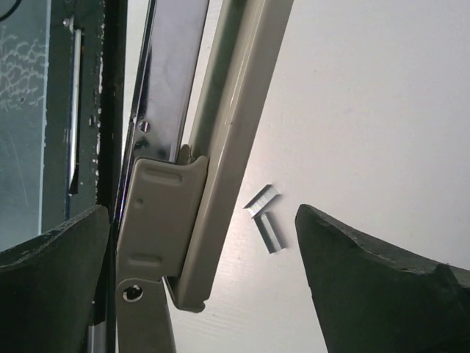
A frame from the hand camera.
The side of the gripper that the stapler at (236, 110) is on is the right.
The distance between the lens and the stapler at (236, 110) is nine centimetres.
